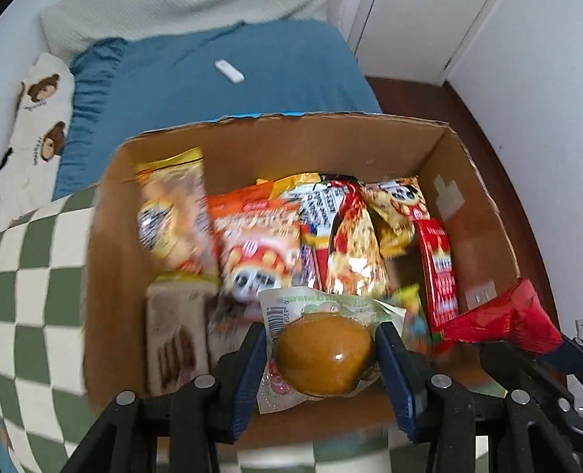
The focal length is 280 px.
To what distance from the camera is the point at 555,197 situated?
41.73 inches

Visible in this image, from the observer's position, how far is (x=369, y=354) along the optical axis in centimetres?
10.1

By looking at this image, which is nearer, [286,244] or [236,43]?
[286,244]

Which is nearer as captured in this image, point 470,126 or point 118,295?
point 118,295

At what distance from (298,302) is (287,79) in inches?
38.35

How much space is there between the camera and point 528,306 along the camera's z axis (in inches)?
4.11

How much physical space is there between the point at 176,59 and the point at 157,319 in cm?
111.2

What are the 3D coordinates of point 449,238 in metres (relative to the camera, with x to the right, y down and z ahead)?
(0.169, 0.000, 0.265)

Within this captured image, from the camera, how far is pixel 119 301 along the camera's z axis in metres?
0.194

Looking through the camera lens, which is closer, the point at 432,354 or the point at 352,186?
the point at 432,354

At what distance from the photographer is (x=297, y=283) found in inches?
8.63

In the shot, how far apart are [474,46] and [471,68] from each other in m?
0.183

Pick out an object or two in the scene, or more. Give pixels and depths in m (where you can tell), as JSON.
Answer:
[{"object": "clear-wrapped brown egg-shaped snack", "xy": [323, 353]}, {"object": "open cardboard box", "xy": [273, 134], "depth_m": 0.244}, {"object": "bear-print pillow", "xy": [33, 129]}, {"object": "green-and-white checkered cushion", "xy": [33, 274]}, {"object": "blue bed sheet", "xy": [209, 88], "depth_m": 0.852}]

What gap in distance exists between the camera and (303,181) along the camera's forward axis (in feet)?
0.977

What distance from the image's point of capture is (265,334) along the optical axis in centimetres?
11.1

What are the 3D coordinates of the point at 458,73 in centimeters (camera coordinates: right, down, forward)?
(119.9, -126.2, 154.9)

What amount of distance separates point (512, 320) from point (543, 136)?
1744mm

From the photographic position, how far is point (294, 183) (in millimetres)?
298
